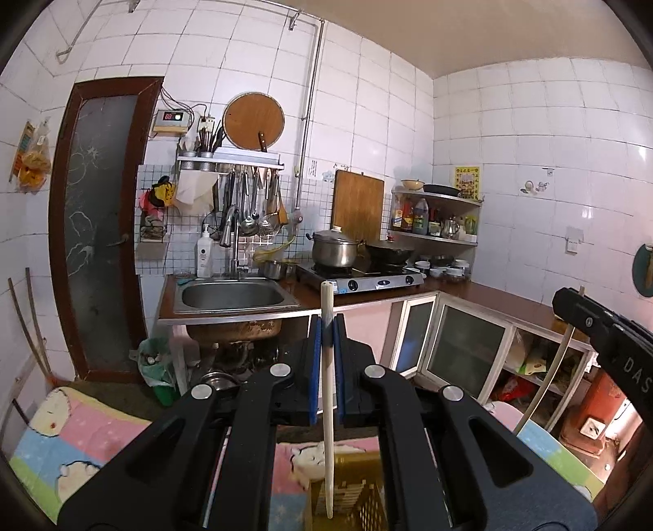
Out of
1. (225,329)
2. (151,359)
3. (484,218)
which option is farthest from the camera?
(484,218)

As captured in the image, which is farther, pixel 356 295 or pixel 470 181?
pixel 470 181

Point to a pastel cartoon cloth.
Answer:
(74,441)

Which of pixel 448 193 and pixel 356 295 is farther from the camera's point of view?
pixel 448 193

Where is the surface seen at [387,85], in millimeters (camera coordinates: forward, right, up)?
(1707, 507, 1458)

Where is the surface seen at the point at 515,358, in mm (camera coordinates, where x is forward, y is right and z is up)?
(1068, 1087, -563)

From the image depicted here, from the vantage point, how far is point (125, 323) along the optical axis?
110.9 cm

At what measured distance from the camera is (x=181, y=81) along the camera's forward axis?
0.991m

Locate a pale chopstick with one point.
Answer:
(327, 392)

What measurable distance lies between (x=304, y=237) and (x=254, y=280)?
43.2 centimetres

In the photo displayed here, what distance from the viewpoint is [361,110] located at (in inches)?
64.39

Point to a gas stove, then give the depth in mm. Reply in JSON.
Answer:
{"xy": [367, 278], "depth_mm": 1273}

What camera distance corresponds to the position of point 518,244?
1488 mm

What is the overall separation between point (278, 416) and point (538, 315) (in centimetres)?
166.8

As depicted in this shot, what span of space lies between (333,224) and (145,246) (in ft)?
3.875

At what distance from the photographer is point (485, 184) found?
1699mm

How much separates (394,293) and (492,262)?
40.08 inches

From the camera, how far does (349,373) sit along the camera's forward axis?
0.079m

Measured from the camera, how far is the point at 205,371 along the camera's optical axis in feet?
3.682

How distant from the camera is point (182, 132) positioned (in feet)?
3.490

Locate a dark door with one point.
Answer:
(102,229)

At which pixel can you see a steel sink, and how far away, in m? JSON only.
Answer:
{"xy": [233, 296], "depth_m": 1.064}

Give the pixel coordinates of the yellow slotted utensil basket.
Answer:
[359,498]
